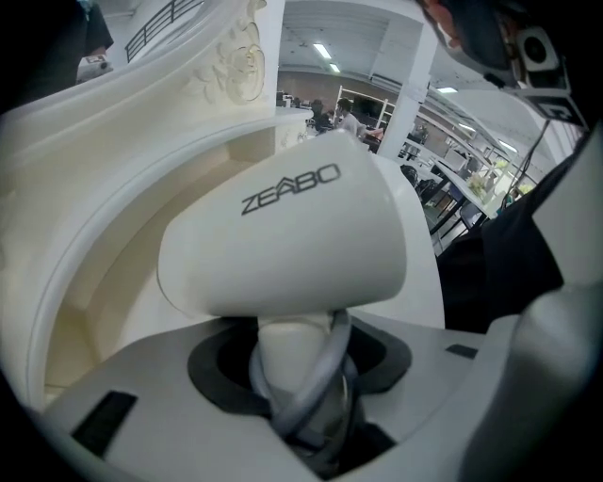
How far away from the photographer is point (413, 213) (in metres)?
0.212

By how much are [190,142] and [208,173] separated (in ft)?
0.522

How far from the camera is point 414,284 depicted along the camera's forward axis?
0.129 metres

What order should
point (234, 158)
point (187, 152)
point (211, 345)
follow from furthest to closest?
point (234, 158)
point (187, 152)
point (211, 345)

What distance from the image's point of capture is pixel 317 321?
0.064m

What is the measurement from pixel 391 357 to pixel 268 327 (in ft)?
0.199

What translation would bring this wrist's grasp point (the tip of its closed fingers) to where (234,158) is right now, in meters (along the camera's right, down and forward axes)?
(-0.148, -0.224, 0.148)

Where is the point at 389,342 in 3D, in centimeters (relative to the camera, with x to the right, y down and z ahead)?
(4.4, 5.2, 5.5)

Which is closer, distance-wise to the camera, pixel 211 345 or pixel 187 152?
pixel 211 345

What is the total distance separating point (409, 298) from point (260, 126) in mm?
268

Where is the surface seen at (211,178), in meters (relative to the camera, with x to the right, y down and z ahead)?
(-0.158, -0.109, 0.215)

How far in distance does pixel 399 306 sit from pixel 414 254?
0.253 feet

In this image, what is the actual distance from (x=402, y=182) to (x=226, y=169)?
15.45 inches

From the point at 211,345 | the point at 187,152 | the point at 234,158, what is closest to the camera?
the point at 211,345

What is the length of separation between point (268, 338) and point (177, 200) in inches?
9.29

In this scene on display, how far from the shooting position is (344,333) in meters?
0.064

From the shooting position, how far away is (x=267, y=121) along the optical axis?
0.159m

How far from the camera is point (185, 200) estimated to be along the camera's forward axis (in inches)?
6.97

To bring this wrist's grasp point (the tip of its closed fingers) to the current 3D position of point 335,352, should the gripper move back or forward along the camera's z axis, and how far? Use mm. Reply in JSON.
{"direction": "back", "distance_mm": 52}

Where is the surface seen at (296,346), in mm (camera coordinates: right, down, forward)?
(-2, 53, 61)

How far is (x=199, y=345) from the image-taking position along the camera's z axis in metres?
0.049

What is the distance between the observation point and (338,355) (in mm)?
58

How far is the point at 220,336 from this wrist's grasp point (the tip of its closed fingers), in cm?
7.1

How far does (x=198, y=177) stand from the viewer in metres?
0.215

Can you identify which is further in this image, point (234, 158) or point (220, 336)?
point (234, 158)
